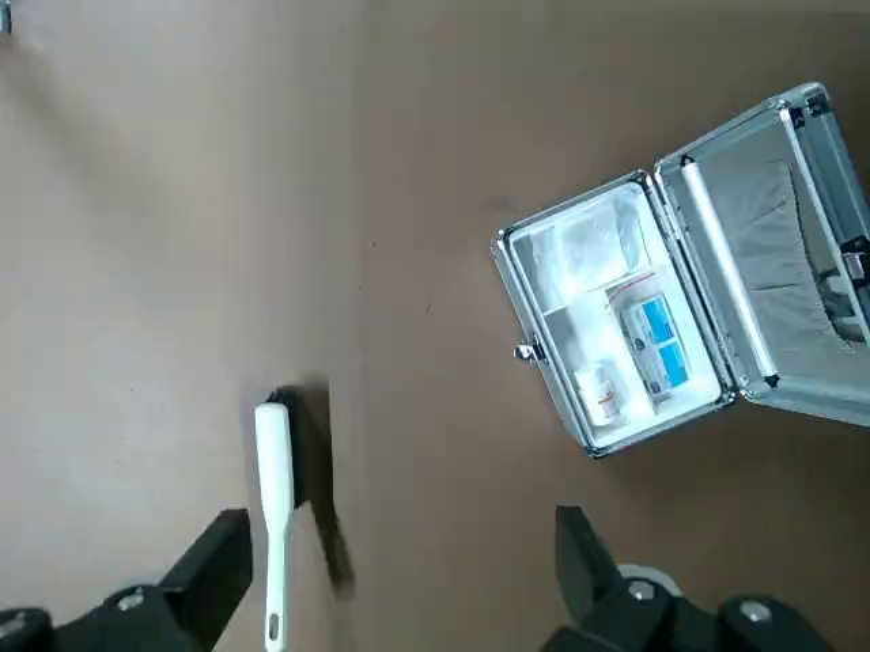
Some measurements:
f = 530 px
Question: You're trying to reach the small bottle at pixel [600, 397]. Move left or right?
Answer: right

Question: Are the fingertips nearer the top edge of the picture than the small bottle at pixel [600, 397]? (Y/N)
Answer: N

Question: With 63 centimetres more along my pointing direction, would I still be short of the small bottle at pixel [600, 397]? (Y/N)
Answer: N

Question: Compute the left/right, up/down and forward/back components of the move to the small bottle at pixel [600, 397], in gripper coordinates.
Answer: right 17.1 centimetres, down 5.8 centimetres, forward 37.0 centimetres

